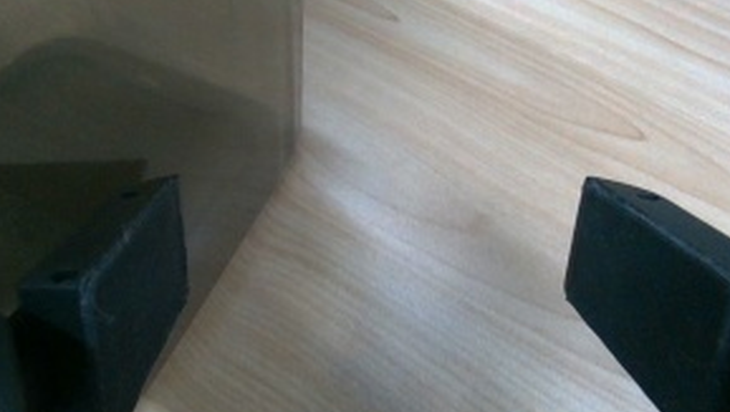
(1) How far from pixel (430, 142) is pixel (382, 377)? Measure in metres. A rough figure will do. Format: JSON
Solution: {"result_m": 0.08}
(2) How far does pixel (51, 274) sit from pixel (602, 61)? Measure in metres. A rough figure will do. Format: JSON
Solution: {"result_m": 0.20}
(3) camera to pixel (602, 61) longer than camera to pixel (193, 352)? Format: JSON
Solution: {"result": true}
